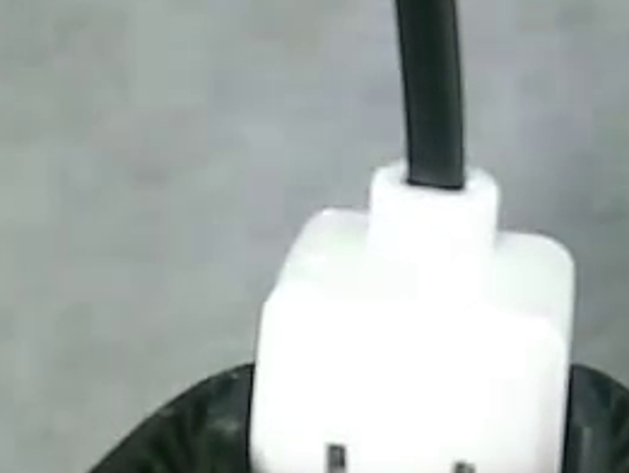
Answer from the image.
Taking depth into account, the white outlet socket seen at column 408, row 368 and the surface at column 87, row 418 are 0.111 metres apart.
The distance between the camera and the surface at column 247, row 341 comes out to 0.208 metres.
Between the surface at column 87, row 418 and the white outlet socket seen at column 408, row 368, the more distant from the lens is the surface at column 87, row 418.
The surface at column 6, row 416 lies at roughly 0.208 metres from the camera.
